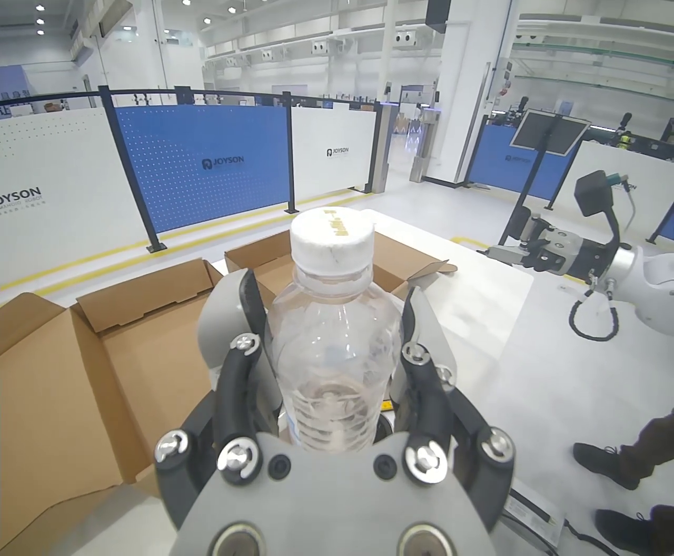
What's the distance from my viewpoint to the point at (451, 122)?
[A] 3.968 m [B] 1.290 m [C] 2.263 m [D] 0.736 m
[A] 3.968 m

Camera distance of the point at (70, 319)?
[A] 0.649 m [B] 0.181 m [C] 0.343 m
[C] 0.343 m

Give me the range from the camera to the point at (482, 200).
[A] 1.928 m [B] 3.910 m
[B] 3.910 m

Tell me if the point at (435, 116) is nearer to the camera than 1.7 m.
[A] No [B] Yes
[A] No

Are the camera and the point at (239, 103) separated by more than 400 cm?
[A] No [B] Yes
[A] No

